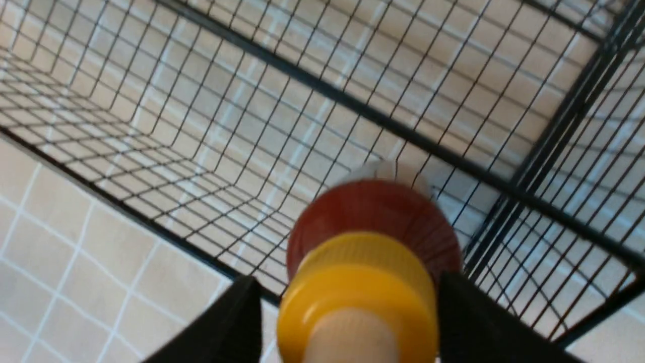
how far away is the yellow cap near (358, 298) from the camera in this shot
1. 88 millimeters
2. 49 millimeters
1
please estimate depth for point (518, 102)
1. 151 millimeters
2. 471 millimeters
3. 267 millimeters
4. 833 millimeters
3
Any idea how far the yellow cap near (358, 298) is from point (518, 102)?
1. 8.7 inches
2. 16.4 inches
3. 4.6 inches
1
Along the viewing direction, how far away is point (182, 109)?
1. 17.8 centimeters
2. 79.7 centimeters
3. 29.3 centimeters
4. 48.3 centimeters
3
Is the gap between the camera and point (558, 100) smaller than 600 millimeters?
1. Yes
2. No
1
